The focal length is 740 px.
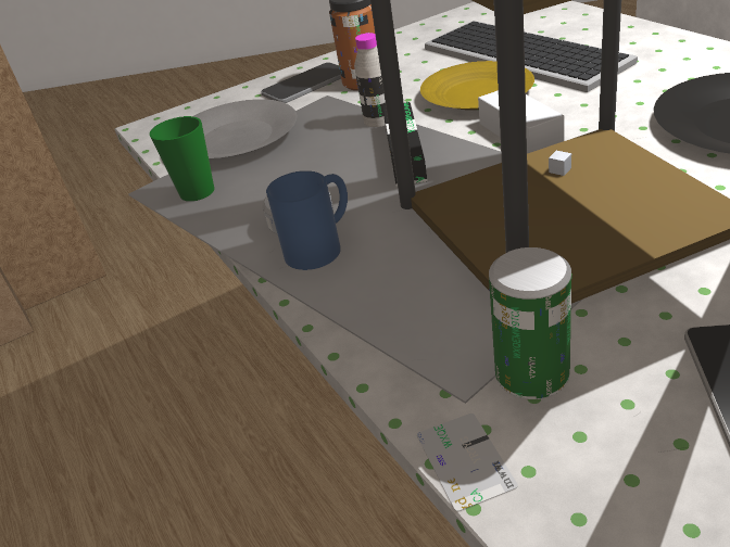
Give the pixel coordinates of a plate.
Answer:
(465, 84)

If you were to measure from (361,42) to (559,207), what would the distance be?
400mm

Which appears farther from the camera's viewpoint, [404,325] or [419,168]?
[419,168]

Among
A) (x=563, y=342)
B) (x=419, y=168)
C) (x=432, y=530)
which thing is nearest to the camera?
(x=563, y=342)

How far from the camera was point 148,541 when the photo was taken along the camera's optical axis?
1.72m

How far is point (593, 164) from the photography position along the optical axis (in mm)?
906

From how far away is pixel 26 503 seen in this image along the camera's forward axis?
6.115 ft

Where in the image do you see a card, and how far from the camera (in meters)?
[466, 461], 0.599 meters

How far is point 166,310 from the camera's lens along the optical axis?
2412mm

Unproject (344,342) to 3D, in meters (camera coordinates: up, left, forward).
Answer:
(-0.069, 0.020, 0.741)

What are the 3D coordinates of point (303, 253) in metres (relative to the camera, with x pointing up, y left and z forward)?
(0.023, 0.069, 0.832)

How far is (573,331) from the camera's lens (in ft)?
2.30

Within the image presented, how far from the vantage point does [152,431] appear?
6.532 ft

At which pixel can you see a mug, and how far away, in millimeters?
[306,217], 805 millimeters

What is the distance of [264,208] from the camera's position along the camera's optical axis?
906 millimetres

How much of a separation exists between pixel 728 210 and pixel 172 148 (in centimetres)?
67.2

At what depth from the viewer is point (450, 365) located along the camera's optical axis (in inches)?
27.07

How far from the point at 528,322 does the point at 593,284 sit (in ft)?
0.59

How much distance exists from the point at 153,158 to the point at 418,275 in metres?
0.54

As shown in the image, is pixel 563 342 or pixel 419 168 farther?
pixel 419 168
